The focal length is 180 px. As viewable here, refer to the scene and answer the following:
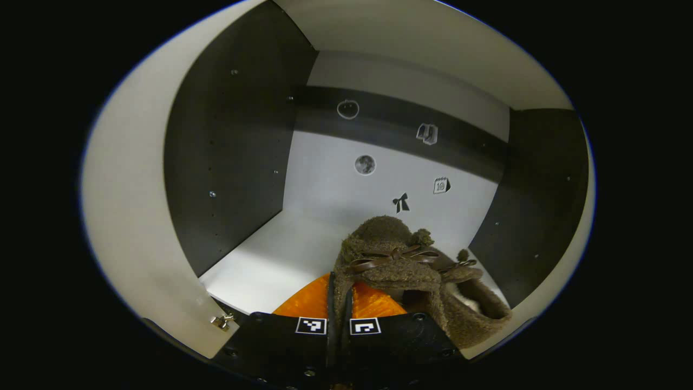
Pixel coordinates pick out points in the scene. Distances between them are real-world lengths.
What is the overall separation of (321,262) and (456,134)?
35.6 cm

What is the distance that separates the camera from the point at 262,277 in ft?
0.56

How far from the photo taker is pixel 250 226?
0.27 metres

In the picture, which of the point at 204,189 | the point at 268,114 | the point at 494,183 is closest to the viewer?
the point at 204,189

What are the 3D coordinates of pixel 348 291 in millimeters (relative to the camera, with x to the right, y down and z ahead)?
(2, 72, 100)

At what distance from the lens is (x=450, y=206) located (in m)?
0.33

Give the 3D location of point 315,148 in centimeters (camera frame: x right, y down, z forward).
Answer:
(-6.0, -11.0, 33.2)

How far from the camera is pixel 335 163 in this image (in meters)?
0.34

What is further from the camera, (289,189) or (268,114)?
(289,189)

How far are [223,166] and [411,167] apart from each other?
314 millimetres

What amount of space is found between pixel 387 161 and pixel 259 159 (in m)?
0.23

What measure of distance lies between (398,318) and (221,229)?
0.24m

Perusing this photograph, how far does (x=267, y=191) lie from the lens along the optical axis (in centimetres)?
31.4

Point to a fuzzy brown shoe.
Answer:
(387,260)

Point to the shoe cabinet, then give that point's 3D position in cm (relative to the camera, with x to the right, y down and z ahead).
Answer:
[233, 151], at (-14.6, -6.6, 18.2)

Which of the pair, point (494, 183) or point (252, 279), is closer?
point (252, 279)

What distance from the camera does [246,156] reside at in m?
0.21

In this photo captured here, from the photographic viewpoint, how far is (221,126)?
0.473 feet

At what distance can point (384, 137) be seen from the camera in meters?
0.30
